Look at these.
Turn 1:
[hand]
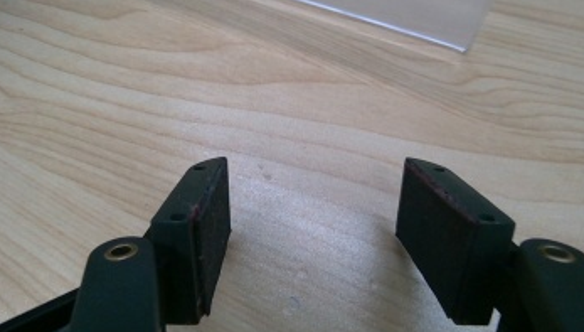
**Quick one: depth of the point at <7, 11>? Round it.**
16 centimeters.

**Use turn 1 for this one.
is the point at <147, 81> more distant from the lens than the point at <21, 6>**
No.

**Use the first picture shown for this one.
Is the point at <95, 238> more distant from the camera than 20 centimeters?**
No.

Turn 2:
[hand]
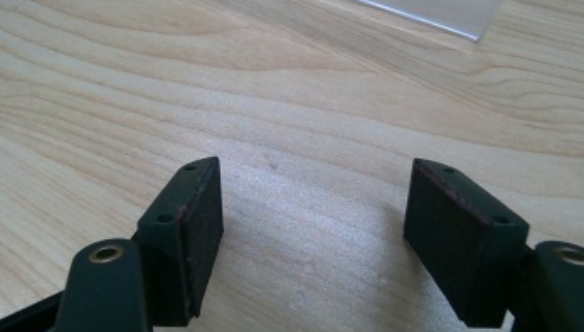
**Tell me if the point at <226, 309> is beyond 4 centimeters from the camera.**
Yes.

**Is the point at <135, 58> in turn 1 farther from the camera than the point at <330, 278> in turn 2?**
Yes.

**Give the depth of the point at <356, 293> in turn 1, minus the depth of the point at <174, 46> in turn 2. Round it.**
-4 centimeters.

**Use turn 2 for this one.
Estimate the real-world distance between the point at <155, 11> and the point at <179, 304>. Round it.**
13 centimeters.

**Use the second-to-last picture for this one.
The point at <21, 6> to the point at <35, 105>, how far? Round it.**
7 centimeters.

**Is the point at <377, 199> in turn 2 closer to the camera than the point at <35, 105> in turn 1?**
Yes.

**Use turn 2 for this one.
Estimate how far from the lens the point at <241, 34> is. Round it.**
15 centimeters.

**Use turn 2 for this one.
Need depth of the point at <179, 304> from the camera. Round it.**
7 centimeters.

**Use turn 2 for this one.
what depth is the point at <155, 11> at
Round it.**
15 centimeters.

